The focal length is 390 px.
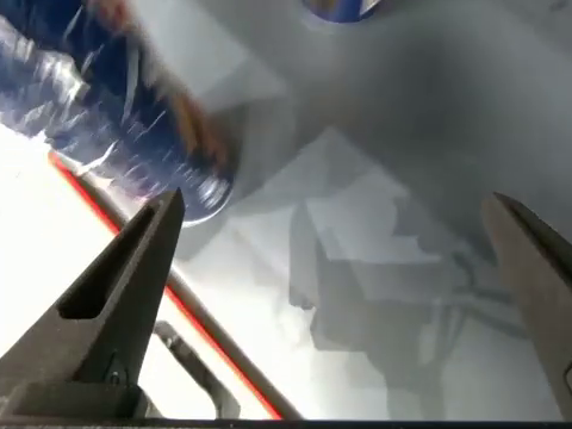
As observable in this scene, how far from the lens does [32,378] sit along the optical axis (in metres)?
0.066

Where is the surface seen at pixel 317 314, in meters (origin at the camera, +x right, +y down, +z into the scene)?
(0.020, 0.062, 0.240)

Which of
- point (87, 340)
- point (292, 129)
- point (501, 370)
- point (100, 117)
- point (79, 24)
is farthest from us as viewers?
point (292, 129)

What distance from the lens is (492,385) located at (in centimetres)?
22.0

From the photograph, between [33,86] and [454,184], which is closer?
[33,86]

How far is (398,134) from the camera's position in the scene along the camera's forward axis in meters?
0.265

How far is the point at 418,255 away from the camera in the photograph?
243 millimetres

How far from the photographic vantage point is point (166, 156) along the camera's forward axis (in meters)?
0.184

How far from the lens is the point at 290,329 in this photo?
239 mm

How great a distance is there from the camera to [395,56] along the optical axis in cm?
28.0

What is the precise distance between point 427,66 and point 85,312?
0.272m

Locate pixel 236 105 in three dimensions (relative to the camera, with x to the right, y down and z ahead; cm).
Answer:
(-3.5, -7.8, 28.2)

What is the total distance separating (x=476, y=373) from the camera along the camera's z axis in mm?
222

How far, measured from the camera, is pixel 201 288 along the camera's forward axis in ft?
0.823

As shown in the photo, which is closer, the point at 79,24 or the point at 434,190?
the point at 79,24

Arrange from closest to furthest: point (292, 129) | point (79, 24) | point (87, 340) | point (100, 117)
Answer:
point (87, 340), point (79, 24), point (100, 117), point (292, 129)

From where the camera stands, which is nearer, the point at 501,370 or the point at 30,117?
the point at 30,117

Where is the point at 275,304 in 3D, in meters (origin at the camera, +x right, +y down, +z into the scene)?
(-0.006, 0.056, 0.244)

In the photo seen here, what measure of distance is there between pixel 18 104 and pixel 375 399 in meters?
0.220

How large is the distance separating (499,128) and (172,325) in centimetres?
25.4

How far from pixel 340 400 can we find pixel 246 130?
0.186m

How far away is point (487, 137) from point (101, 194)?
0.265 m

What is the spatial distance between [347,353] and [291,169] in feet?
0.405
